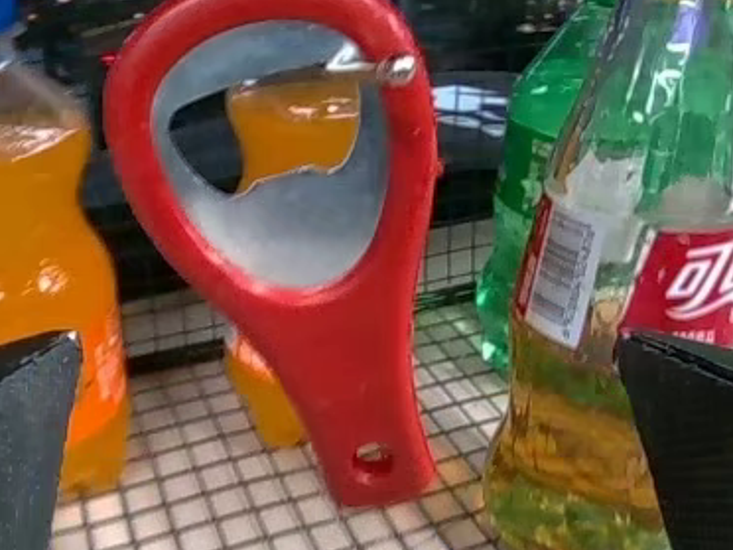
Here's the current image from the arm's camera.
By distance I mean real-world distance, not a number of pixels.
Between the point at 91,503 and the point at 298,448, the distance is three inches.
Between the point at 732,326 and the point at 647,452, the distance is five inches.
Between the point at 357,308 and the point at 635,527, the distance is four inches.
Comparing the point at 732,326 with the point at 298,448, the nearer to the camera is the point at 732,326.
